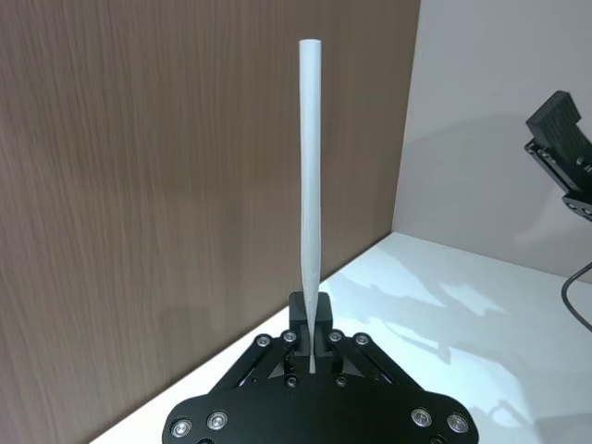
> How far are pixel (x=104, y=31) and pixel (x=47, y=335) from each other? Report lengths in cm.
22 centimeters
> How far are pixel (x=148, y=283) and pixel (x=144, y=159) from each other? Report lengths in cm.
11 centimeters
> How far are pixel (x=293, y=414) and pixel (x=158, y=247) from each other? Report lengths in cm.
25 centimeters
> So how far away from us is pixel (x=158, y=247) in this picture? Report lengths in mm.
321 millimeters
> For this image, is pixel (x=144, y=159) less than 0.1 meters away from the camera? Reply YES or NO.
NO
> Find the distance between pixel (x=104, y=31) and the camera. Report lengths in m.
0.24 meters
